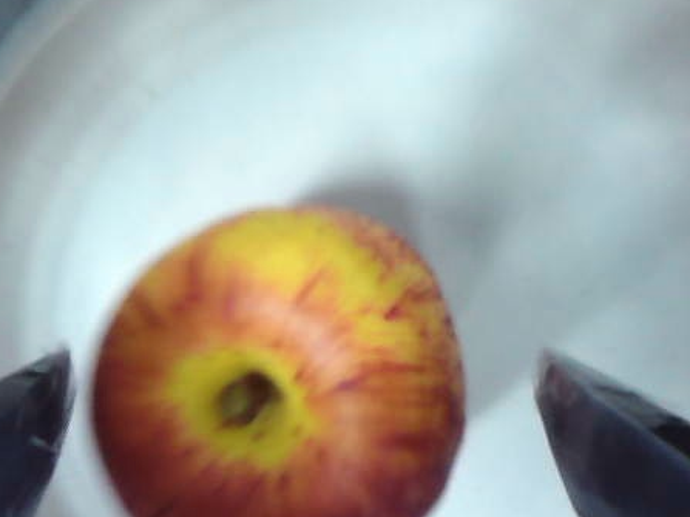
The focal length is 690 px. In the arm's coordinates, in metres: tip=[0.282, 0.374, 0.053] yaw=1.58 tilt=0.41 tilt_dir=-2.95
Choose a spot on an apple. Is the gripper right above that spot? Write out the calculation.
Apple: at (281, 383)
Going straight down, the gripper lands at: (308, 368)
Gap right in the picture ≈ -0.003 m
Gap up in the picture ≈ 0.001 m
Picture right, in the arm's axes = (cos(yaw), sin(yaw)) = (cos(1.58), sin(1.58)) = (-0.009, 1.000)
Picture up, in the arm's axes = (-sin(yaw), cos(yaw)) = (-1.000, -0.009)
Move = gap right × picture right + gap up × picture up = -0.003 × (-0.009, 1.000) + 0.001 × (-1.000, -0.009) = (-0.001, -0.003) m
New position = tip + move = (0.282, 0.374) + (-0.001, -0.003) = (0.281, 0.371) m
Distance to move = √((-0.001)² + (-0.003)²) = 0.003 m
Lined up (within 0.02 m)? 0.003 < 0.02, so yes
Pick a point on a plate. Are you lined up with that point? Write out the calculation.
Plate: at (462, 57)
Going straight down, the gripper lands at: (308, 368)
Gap right in the picture ≈ 0.033 m
Gap up in the picture ≈ 0.069 m
Picture right, in the arm's axes = (cos(yaw), sin(yaw)) = (cos(1.58), sin(1.58)) = (-0.009, 1.000)
Picture up, in the arm's axes = (-sin(yaw), cos(yaw)) = (-1.000, -0.009)
Move = gap right × picture right + gap up × picture up = 0.033 × (-0.009, 1.000) + 0.069 × (-1.000, -0.009) = (-0.069, 0.032) m
New position = tip + move = (0.282, 0.374) + (-0.069, 0.032) = (0.213, 0.406) m
Distance to move = √((-0.069)² + 0.032²) = 0.076 m
Lined up (within 0.02 m)? 0.076 ≥ 0.02, so no
